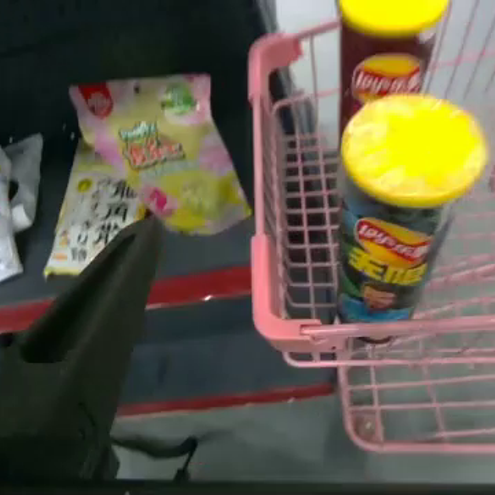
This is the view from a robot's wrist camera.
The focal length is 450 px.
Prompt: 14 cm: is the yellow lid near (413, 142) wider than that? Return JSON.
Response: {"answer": false}

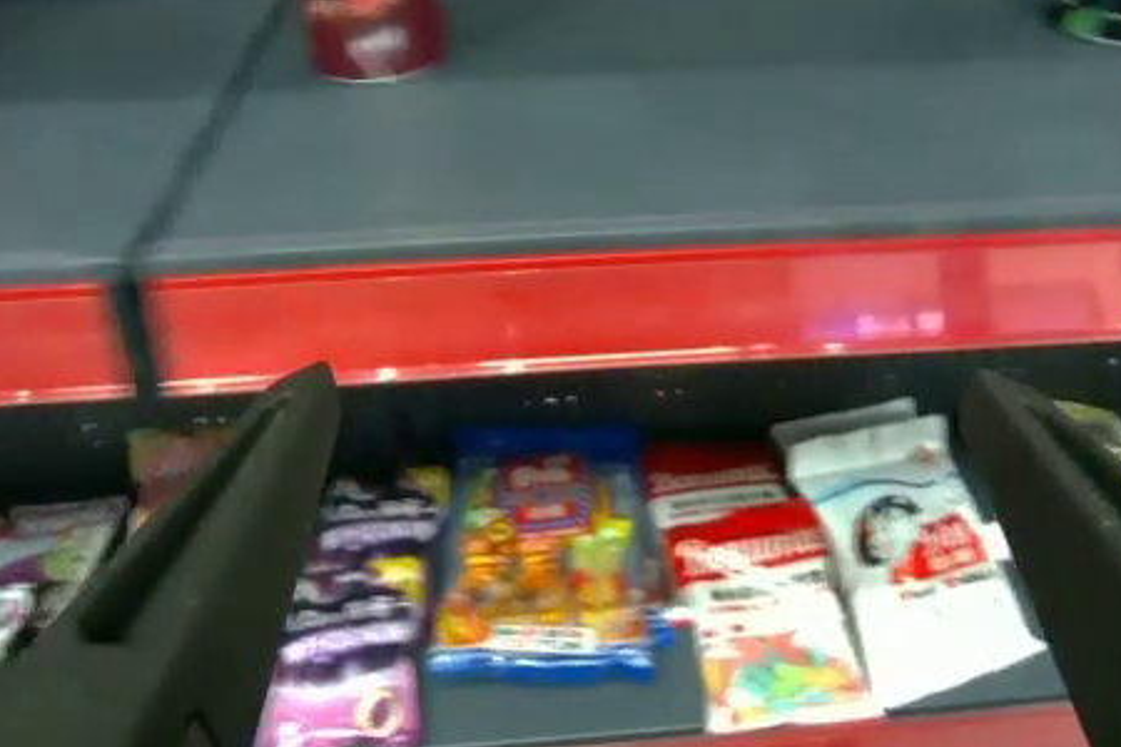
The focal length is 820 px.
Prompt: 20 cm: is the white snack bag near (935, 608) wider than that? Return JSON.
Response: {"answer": false}

